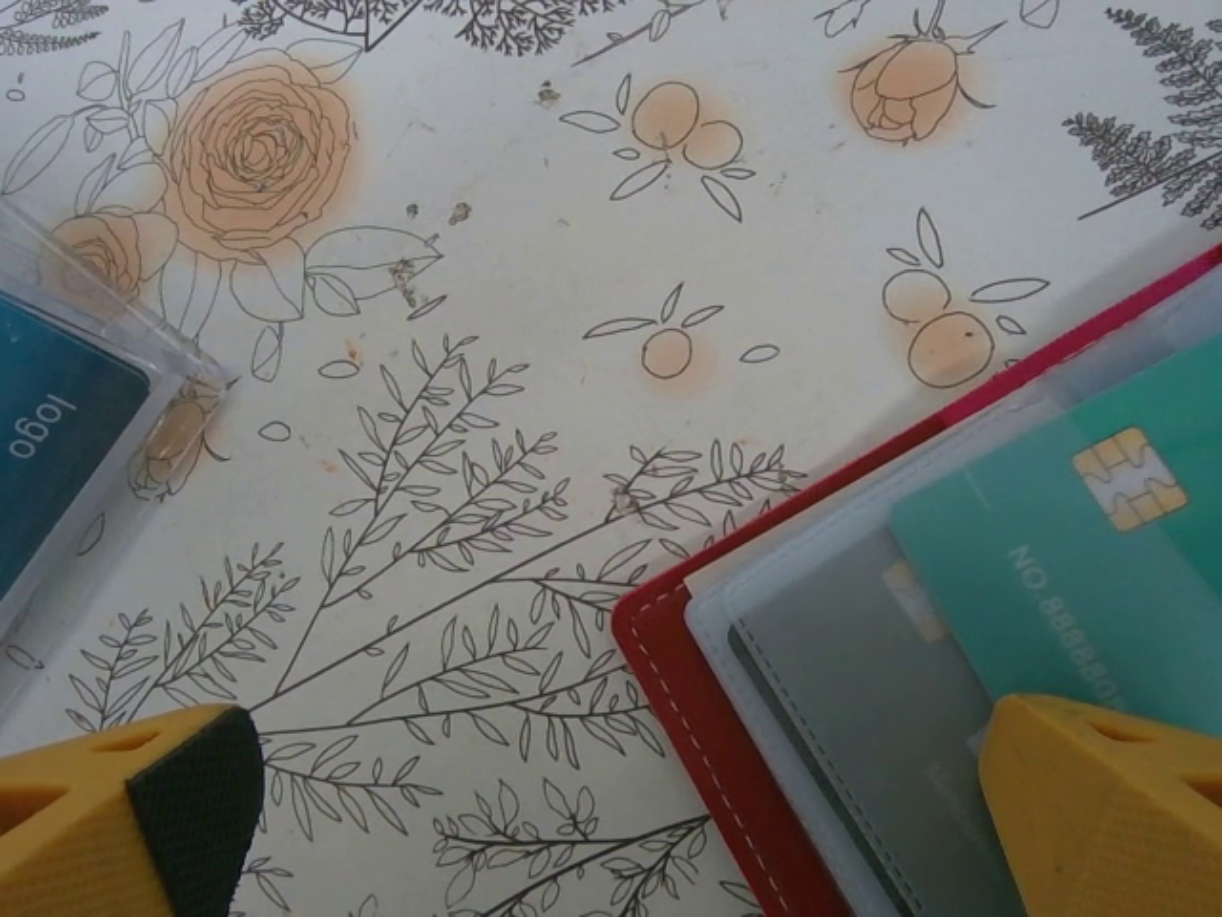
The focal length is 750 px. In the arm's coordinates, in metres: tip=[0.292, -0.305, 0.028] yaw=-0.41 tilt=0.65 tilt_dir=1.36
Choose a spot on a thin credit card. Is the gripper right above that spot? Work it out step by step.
Thin credit card: at (881, 705)
Going straight down, the gripper lands at: (640, 715)
Offset right in the picture ≈ 0.034 m
Offset up in the picture ≈ 0.003 m
Picture right, in the arm's axes = (cos(yaw), sin(yaw)) = (cos(-0.41), sin(-0.41)) = (0.917, -0.399)
Picture up, in the arm's axes = (-sin(yaw), cos(yaw)) = (0.399, 0.917)
Move = offset right × picture right + offset up × picture up = 0.034 × (0.917, -0.399) + 0.003 × (0.399, 0.917) = (0.032, -0.011) m
Target = tip + move = (0.292, -0.305) + (0.032, -0.011) = (0.324, -0.316) m
Length of the move = √(0.032² + (-0.011)²) = 0.034 m
Lined up (within 0.02 m)? 0.034 ≥ 0.02, so no
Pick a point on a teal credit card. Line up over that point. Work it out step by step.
Teal credit card: at (1066, 553)
Going straight down, the gripper lands at: (640, 715)
Offset right in the picture ≈ 0.056 m
Offset up in the picture ≈ 0.021 m
Picture right, in the arm's axes = (cos(yaw), sin(yaw)) = (cos(-0.41), sin(-0.41)) = (0.917, -0.399)
Picture up, in the arm's axes = (-sin(yaw), cos(yaw)) = (0.399, 0.917)
Move = offset right × picture right + offset up × picture up = 0.056 × (0.917, -0.399) + 0.021 × (0.399, 0.917) = (0.060, -0.003) m
Target = tip + move = (0.292, -0.305) + (0.060, -0.003) = (0.352, -0.308) m
Length of the move = √(0.060² + (-0.003)²) = 0.060 m
Lined up to begin with (within 0.02 m)? 0.060 ≥ 0.02, so no
